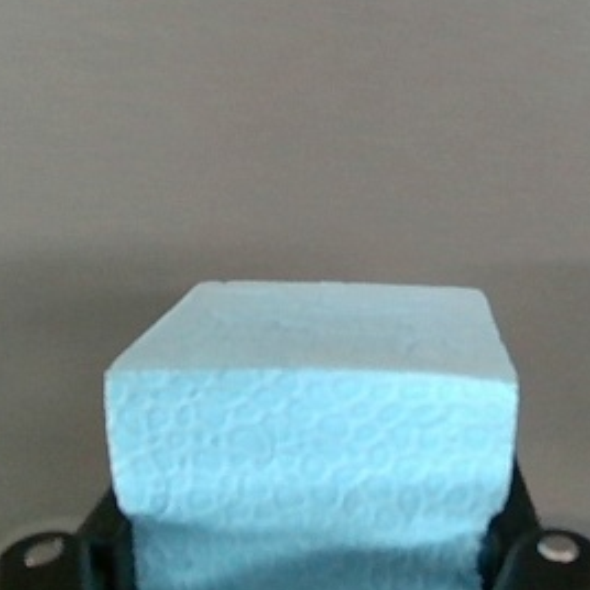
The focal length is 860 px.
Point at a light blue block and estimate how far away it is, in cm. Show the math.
Position in the image: (311, 434)
Edge pixels: (119, 496), (505, 496)
Size in pixels = 505 - 119 = 386 px
True size: about 5.9 cm
Depth = focal length * true size / size in pixels = 860 * 5.9 / 386 = 13.1 cm
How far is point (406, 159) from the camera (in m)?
0.285
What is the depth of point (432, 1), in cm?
27.8
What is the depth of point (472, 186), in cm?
28.7
